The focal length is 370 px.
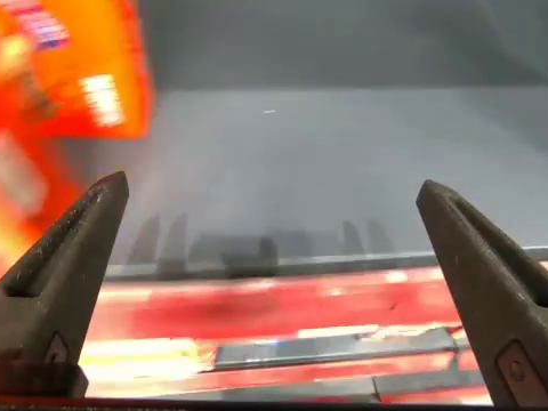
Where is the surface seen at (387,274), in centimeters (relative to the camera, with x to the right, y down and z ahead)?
(6.1, 3.7, 20.4)

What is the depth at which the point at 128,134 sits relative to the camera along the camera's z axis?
22.6 centimetres

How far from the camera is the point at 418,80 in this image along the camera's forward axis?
0.284 metres

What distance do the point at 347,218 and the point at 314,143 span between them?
5.7cm

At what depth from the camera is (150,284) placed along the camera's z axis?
0.610 feet

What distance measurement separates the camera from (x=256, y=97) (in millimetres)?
260

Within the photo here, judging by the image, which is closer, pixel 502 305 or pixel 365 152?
pixel 502 305

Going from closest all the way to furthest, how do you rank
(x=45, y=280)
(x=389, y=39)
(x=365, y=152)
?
1. (x=45, y=280)
2. (x=365, y=152)
3. (x=389, y=39)

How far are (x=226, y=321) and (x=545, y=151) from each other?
23.5 cm

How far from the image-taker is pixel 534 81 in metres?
0.296

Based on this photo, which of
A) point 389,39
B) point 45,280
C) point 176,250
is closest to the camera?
point 45,280

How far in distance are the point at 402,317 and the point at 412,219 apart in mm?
57

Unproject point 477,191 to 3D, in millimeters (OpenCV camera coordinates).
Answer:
(124, -9, 236)

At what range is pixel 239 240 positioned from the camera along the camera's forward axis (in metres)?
0.202

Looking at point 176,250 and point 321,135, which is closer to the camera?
point 176,250

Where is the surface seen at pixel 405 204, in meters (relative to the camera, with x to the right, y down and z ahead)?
(0.077, 0.000, 0.225)

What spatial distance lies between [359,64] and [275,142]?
10.3 cm

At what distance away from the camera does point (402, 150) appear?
0.812ft

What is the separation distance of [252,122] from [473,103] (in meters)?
0.160

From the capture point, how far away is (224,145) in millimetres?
235

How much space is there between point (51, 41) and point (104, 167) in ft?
0.242

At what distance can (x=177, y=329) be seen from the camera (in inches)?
7.84

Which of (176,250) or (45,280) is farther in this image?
(176,250)
